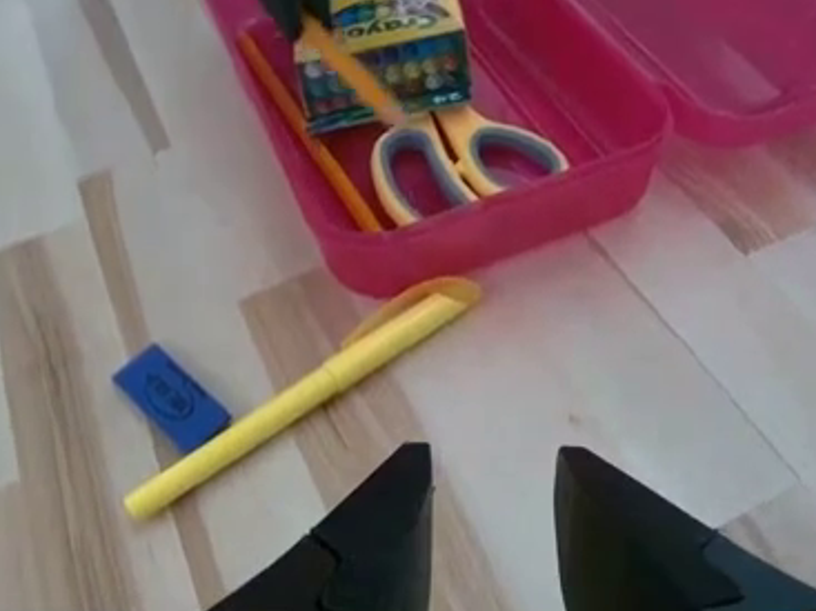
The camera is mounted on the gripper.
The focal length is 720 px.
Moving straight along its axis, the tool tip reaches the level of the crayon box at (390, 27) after 0.227 m.
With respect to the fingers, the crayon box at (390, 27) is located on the left.
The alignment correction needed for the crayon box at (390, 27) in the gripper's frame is 0.023 m left and 0.076 m up.
